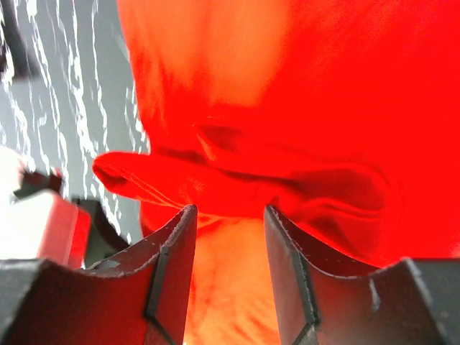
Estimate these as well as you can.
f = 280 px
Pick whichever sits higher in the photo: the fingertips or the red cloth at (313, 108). the red cloth at (313, 108)
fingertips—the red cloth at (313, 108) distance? 6.7 cm
